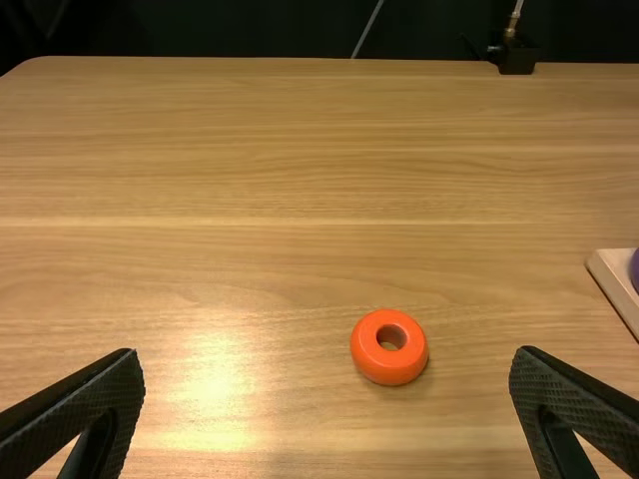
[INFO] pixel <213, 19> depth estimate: 0.56 m
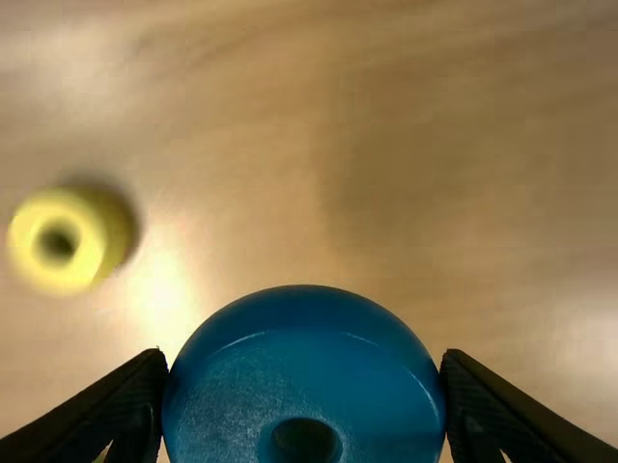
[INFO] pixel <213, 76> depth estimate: 0.17 m
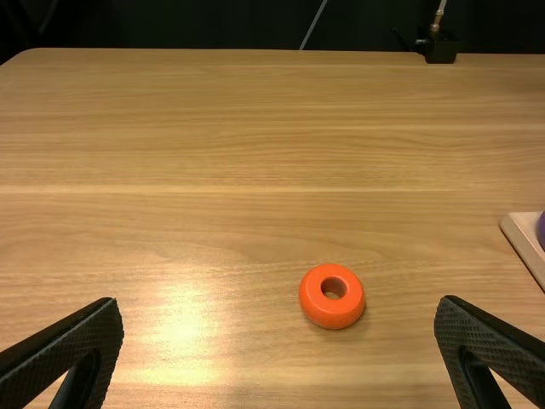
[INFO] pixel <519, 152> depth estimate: 0.36 m
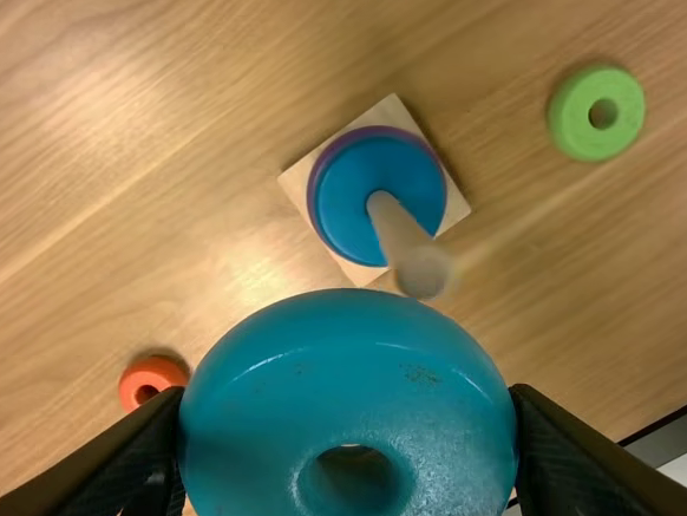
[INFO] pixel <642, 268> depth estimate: 0.30 m
